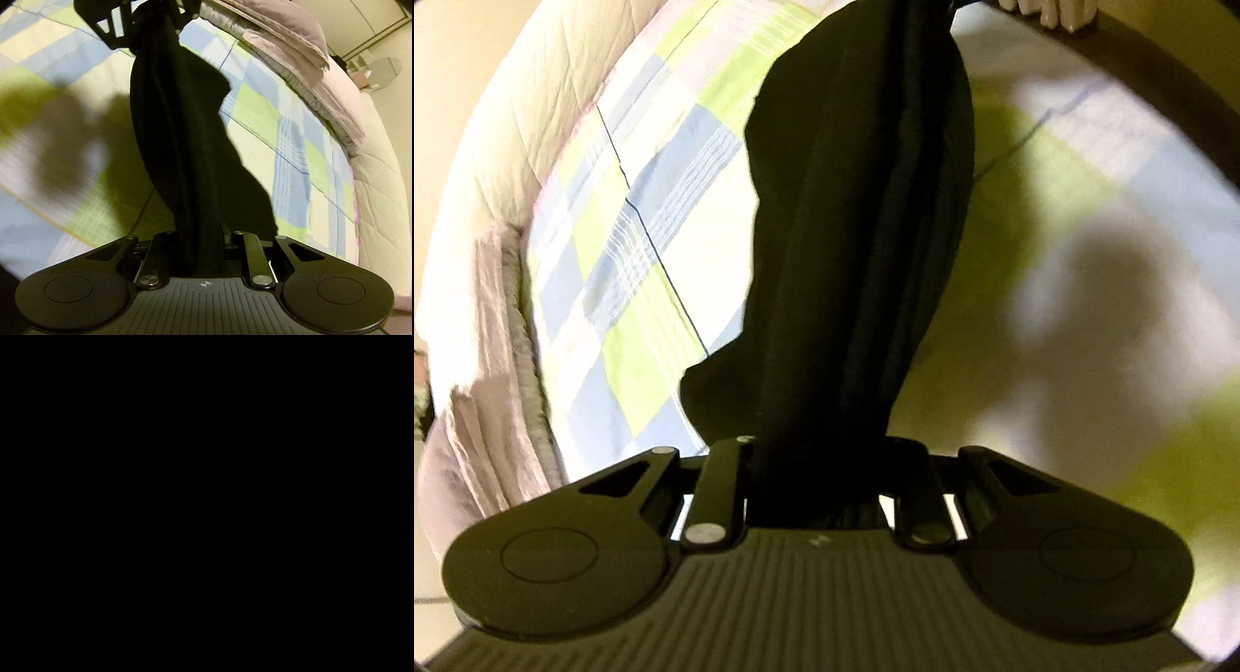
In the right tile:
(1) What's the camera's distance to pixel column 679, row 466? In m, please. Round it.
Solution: Maybe 0.09 meters.
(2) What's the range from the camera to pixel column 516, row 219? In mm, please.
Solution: Its depth is about 705 millimeters.
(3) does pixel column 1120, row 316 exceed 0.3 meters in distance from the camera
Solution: no
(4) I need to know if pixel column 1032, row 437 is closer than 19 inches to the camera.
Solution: yes
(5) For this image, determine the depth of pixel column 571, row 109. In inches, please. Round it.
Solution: 23 inches.
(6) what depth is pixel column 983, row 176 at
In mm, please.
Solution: I'd say 230 millimeters.
